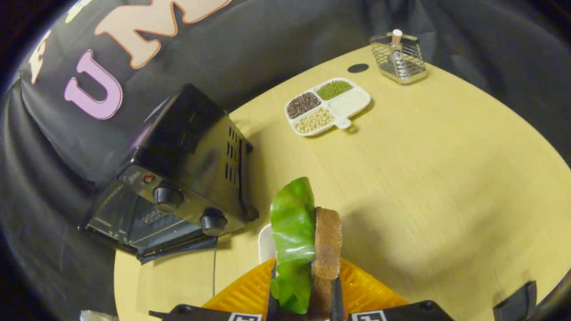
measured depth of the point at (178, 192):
20.3 cm.
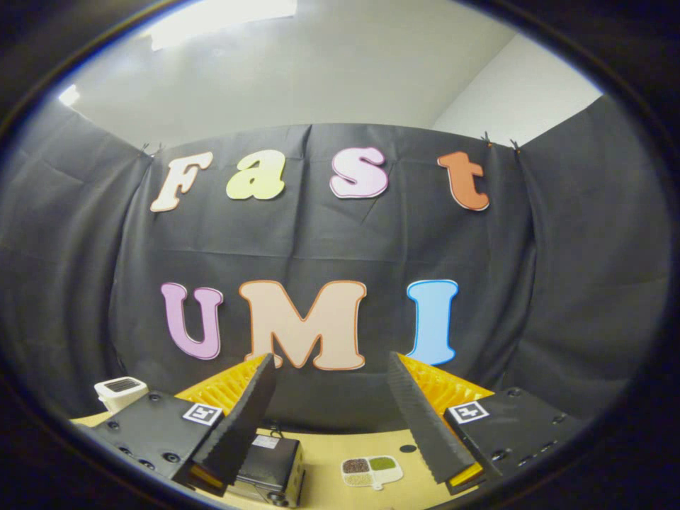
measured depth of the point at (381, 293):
62.7 cm.
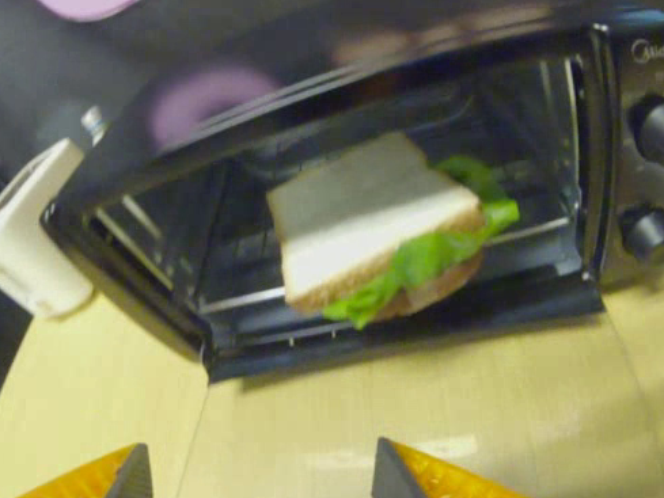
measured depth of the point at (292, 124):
17.1 cm.
